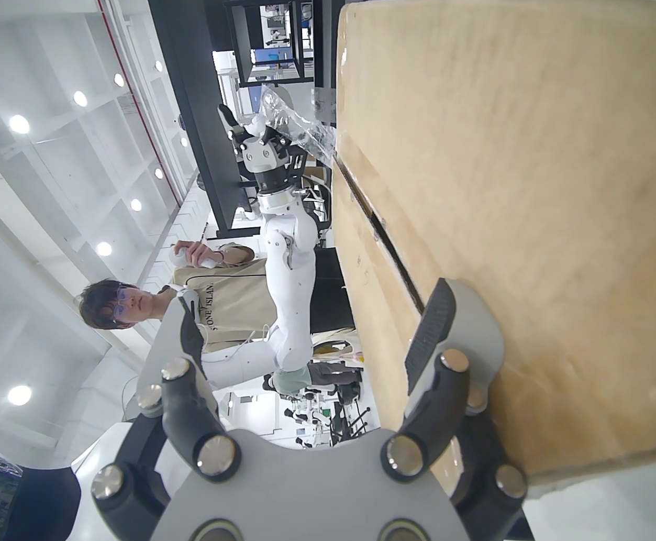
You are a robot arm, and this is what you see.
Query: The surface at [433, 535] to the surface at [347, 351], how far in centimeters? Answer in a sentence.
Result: The surface at [347, 351] lies at a distance from the surface at [433, 535] of about 146.8 cm.
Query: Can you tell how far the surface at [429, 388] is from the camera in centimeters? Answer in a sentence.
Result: The distance between the lens and the surface at [429, 388] is 7.0 cm.
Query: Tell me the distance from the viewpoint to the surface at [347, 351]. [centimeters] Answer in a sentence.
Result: The camera sees the surface at [347, 351] at a depth of 144.6 cm.
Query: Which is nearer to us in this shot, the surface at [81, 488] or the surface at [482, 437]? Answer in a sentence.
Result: Of the surface at [81, 488] and the surface at [482, 437], the camera is closer to the surface at [482, 437].
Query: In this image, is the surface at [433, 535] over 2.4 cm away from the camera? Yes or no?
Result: Yes.
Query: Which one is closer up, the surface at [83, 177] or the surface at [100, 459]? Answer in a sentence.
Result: Out of the surface at [83, 177] and the surface at [100, 459], closest to the camera is the surface at [100, 459].
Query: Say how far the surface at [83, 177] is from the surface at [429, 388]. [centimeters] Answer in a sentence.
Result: The Euclidean distance from the surface at [83, 177] to the surface at [429, 388] measures 540.6 cm.
